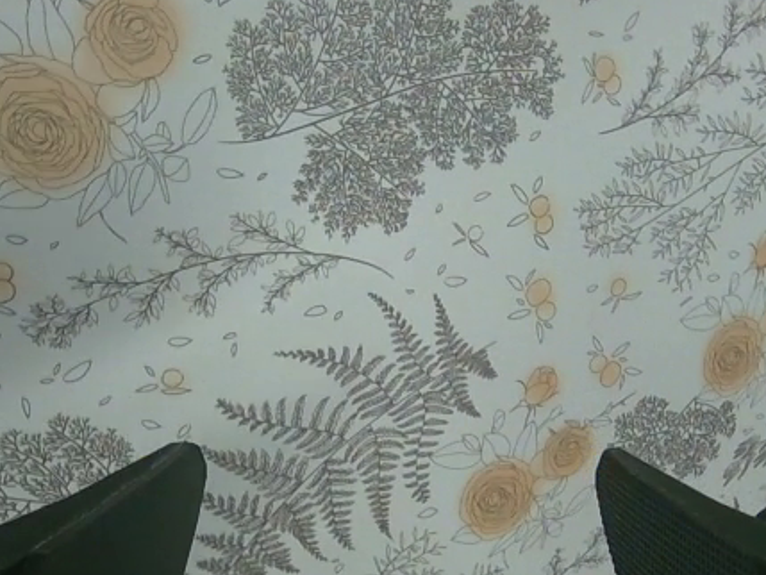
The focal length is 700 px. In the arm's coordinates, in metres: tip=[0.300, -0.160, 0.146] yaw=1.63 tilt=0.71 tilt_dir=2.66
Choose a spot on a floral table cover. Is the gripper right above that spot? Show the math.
Floral table cover: pixel (407, 225)
Going straight down, the gripper lands at: (260, 334)
Gap right in the image ≈ 0.059 m
Gap up in the image ≈ 0.039 m
Image right, in the arm's axes = (cos(yaw), sin(yaw)) = (cos(1.63), sin(1.63)) = (-0.059, 0.998)
Image up, in the arm's axes = (-sin(yaw), cos(yaw)) = (-0.998, -0.059)
Move = gap right * image right + gap up * image up = 0.059 * (-0.059, 0.998) + 0.039 * (-0.998, -0.059) = (-0.042, 0.057) m
Goal = tip + move = (0.300, -0.160) + (-0.042, 0.057) = (0.258, -0.103) m
Distance to move = sqrt((-0.042)^2 + 0.057^2) = 0.071 m
Lined up (within 0.02 m)? 0.071 >= 0.02, so no
